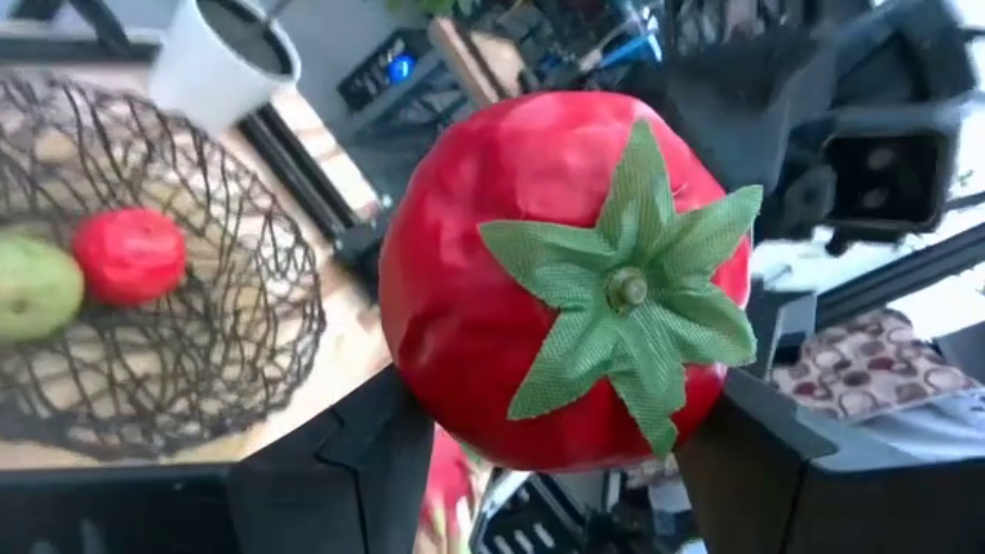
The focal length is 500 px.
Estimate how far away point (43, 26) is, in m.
0.51
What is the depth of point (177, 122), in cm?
45.9
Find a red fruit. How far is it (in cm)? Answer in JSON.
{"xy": [131, 254], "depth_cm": 39.9}
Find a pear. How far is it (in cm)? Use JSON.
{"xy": [31, 288], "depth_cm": 32.9}
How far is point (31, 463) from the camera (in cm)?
34.8
